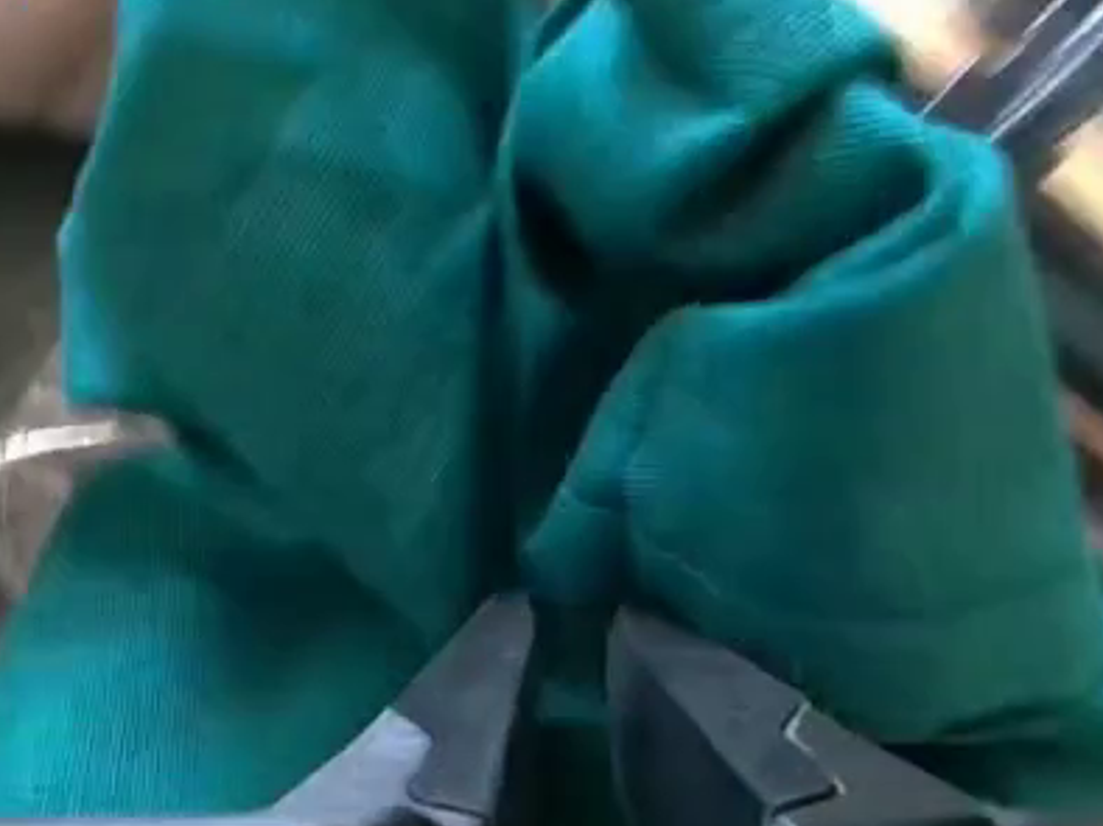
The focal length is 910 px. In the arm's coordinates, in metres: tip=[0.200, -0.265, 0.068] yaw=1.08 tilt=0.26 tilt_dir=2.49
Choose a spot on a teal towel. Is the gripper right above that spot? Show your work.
Teal towel: pixel (552, 289)
Going straight down, the gripper lands at: (571, 618)
Gap right in the picture ~ -0.002 m
Gap up in the picture ~ 0.041 m
Picture right, in the arm's axes = (cos(yaw), sin(yaw)) = (cos(1.08), sin(1.08)) = (0.471, 0.882)
Picture up, in the arm's axes = (-sin(yaw), cos(yaw)) = (-0.882, 0.471)
Move = gap right * picture right + gap up * picture up = -0.002 * (0.471, 0.882) + 0.041 * (-0.882, 0.471) = (-0.037, 0.018) m
New position = tip + move = (0.200, -0.265) + (-0.037, 0.018) = (0.163, -0.247) m
Length of the move = sqrt((-0.037)**2 + 0.018**2) = 0.041 m
Lined up (within 0.02 m)? 0.041 >= 0.02, so no
